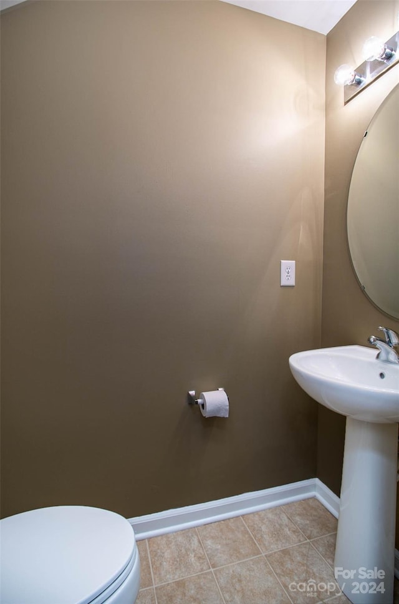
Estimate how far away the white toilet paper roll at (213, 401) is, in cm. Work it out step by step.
Edges: (198, 403), (228, 403)
Physical span ≈ 13.4 cm
Span in the image = 228 - 198 = 30 px
Focal length ≈ 300 px
Distance = focal length × physical span / span in the image = 300 × 13.4 / 30 = 134.0 cm
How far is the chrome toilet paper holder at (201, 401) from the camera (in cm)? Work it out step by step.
Edges: (187, 400), (228, 397)
Physical span ≈ 18.7 cm
Span in the image = √((228 - 187)² + (400 - 397)²) = 41 px
Distance = focal length × physical span / span in the image = 300 × 18.7 / 41 = 136.8 cm
